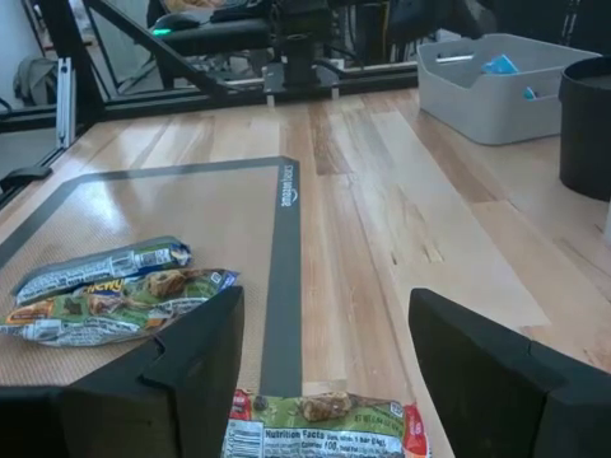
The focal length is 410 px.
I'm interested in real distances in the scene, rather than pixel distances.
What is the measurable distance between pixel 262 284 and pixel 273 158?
0.779ft

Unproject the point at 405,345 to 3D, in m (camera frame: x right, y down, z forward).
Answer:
(0.062, 0.073, 0.260)

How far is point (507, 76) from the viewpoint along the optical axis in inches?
17.21

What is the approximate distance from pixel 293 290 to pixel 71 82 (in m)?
0.560

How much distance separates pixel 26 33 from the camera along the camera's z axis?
341.5cm

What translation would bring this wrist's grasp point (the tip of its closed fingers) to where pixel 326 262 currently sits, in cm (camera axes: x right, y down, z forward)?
(1.1, 0.8, 22.4)

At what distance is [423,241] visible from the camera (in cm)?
34.9

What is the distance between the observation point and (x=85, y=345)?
27.2 cm

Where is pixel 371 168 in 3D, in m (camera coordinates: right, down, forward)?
(0.073, -0.068, 0.469)

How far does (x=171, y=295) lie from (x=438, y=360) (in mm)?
233

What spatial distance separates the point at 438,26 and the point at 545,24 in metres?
3.753

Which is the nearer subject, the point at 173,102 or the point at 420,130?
the point at 420,130

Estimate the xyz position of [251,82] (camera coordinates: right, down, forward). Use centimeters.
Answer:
(-9.7, -26.3, 73.6)

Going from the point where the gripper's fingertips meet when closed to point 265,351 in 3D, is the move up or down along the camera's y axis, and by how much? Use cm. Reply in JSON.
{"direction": "down", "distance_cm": 5.9}

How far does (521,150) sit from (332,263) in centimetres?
28.9

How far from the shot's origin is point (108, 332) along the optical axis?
0.875ft

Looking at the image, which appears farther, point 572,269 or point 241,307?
point 572,269

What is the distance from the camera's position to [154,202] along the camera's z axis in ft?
1.448

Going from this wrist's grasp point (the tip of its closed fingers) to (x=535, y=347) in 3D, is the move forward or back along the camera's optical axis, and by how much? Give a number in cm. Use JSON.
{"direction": "back", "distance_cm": 3.6}

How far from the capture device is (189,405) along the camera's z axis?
2.49 inches

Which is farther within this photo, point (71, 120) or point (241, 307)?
point (71, 120)

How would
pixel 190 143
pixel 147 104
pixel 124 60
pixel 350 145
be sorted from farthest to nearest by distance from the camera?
1. pixel 124 60
2. pixel 147 104
3. pixel 190 143
4. pixel 350 145

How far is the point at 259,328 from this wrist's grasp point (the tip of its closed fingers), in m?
0.180

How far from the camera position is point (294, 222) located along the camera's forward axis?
38.8cm

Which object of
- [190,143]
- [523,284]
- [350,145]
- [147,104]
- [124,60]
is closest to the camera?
[523,284]

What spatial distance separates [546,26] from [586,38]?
303 mm

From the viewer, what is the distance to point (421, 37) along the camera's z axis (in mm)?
423
